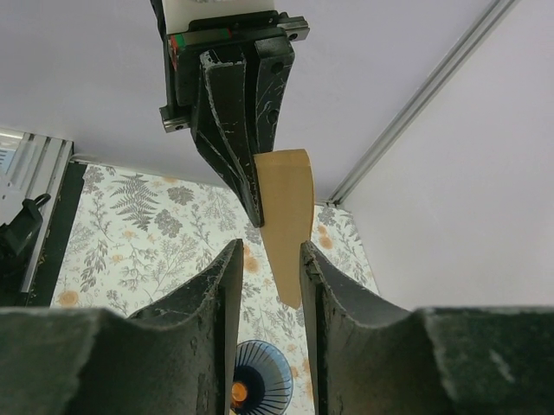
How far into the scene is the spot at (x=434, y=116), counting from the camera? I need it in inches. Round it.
That's 30 in.

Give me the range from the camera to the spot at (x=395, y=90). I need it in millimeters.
Approximately 788 mm.

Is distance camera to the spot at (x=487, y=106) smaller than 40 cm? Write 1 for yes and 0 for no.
0

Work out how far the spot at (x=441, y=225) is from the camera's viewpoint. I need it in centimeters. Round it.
Somewhere near 73 cm.

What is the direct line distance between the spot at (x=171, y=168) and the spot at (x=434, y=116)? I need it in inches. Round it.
~25 in

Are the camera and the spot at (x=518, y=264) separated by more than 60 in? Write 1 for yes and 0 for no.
0

